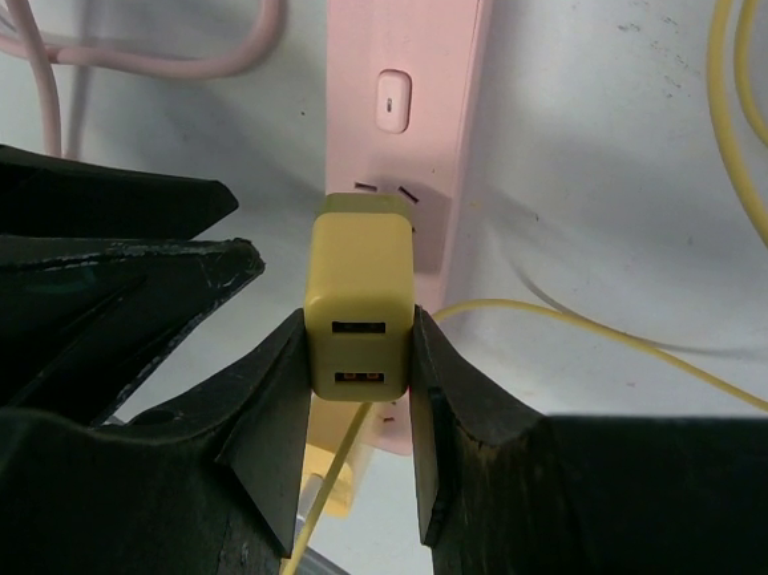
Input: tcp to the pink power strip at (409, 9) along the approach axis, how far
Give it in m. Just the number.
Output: 0.053
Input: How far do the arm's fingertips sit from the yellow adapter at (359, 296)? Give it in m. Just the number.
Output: 0.032
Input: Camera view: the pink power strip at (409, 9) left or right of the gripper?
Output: right
